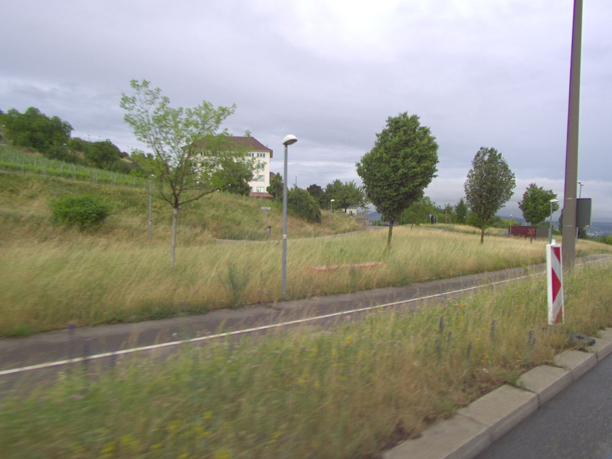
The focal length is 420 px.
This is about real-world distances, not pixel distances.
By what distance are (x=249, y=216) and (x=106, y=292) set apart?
3217 cm

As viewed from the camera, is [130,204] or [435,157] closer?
[435,157]

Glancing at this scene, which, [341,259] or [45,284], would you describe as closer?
[45,284]

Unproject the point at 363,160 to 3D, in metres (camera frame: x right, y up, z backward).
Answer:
(2.91, 3.36, -21.75)

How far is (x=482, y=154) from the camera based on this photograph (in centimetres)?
3149

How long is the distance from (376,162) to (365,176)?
1200 millimetres

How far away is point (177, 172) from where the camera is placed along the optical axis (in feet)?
43.0

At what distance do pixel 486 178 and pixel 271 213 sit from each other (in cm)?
2226

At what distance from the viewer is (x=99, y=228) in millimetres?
23913

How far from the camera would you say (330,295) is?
1186 cm

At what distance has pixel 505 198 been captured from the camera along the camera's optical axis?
30.7m

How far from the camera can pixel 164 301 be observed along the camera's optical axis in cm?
869

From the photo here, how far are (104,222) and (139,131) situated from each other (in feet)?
50.0

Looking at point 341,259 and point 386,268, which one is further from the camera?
point 341,259

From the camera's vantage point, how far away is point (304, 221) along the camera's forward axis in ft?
162

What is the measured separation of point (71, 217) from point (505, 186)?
92.5 feet

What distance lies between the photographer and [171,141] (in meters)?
13.5

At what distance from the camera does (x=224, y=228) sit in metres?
36.0

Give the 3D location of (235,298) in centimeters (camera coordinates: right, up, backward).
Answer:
(-164, -153, -983)

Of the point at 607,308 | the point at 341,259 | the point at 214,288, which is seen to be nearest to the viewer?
the point at 607,308

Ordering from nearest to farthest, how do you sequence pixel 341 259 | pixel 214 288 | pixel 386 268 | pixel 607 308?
pixel 607 308, pixel 214 288, pixel 386 268, pixel 341 259

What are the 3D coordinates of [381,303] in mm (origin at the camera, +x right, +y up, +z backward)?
(1971, -1847, -11077)

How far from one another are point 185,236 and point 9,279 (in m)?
18.6
